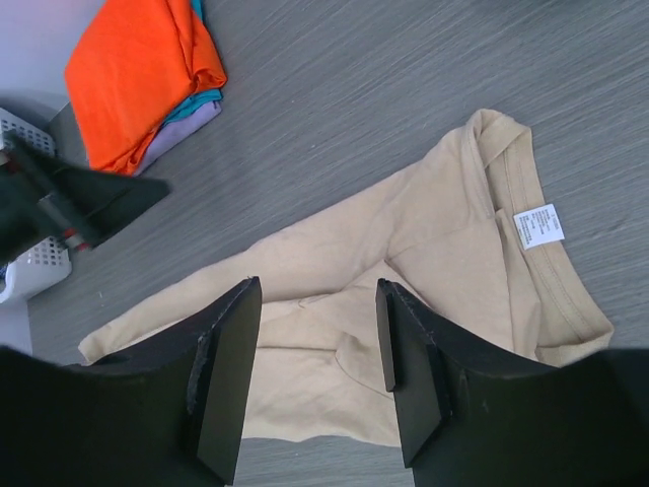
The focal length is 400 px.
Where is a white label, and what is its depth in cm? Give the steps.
Pixel: (539, 227)
Edge pixels: (533, 209), (543, 243)
Apparent size = sqrt((543 - 533)^2 + (243 - 209)^2) = 35 px
Actual size ≈ 2.9 cm
Distance from the camera = focal length * actual size / apparent size = 400 * 2.9 / 35 = 33.1 cm
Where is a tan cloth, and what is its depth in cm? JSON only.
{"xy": [431, 228], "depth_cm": 35.5}
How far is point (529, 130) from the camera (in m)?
0.325
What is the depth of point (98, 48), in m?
0.553
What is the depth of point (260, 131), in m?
0.480
